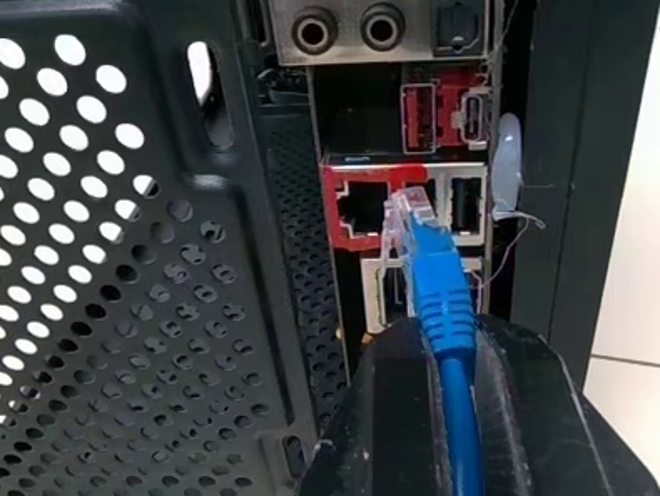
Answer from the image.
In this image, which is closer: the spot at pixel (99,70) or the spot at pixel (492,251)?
the spot at pixel (99,70)
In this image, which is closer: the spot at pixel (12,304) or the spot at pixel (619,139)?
the spot at pixel (619,139)
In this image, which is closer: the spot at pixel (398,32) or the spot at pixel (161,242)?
the spot at pixel (398,32)
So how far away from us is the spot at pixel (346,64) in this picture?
0.123 m
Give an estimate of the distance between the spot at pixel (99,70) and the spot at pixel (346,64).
0.043 m
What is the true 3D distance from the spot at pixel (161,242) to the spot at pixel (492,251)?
0.067 m
